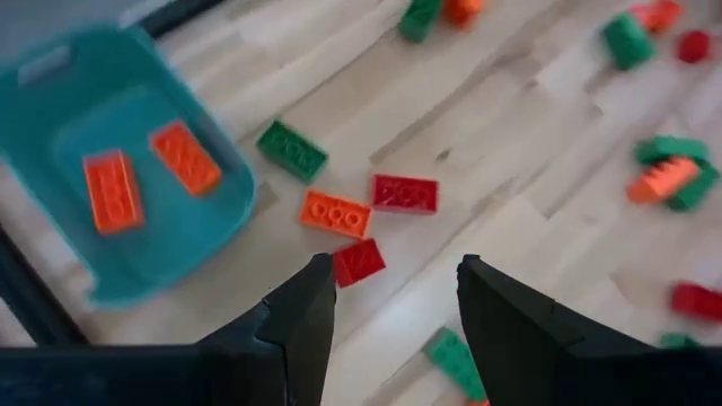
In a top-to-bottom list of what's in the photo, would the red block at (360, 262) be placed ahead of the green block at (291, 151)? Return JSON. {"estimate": "no"}
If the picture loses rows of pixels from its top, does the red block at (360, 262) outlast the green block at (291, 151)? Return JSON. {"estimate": "yes"}
